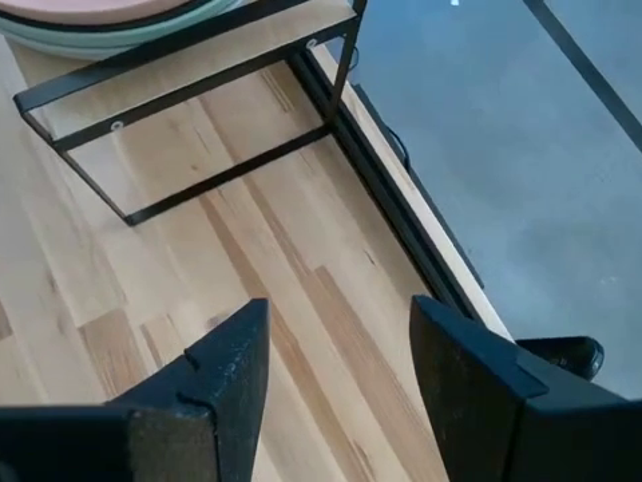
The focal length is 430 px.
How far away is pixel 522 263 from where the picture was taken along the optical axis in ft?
4.378

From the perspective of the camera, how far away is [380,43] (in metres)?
1.495

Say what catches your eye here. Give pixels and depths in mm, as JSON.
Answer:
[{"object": "shelf", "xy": [186, 54], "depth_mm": 224}]

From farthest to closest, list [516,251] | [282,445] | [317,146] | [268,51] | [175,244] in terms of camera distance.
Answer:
1. [516,251]
2. [317,146]
3. [175,244]
4. [282,445]
5. [268,51]

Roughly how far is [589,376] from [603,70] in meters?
1.645

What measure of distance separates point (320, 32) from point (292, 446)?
0.301 meters

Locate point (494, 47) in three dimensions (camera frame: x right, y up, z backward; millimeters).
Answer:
(611, 684, -1556)

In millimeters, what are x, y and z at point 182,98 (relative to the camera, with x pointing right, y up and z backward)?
(-83, 85, -255)

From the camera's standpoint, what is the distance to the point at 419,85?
1467 mm

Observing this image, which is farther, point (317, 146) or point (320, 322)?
point (317, 146)

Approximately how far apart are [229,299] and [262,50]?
199 millimetres

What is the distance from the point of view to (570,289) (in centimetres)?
133.2

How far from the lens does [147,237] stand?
14.47 inches

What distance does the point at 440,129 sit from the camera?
1.428 meters

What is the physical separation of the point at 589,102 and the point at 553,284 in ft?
2.263

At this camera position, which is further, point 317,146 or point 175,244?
point 317,146

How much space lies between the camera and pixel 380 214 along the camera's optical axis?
40.2 centimetres

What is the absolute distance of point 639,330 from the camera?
1330mm
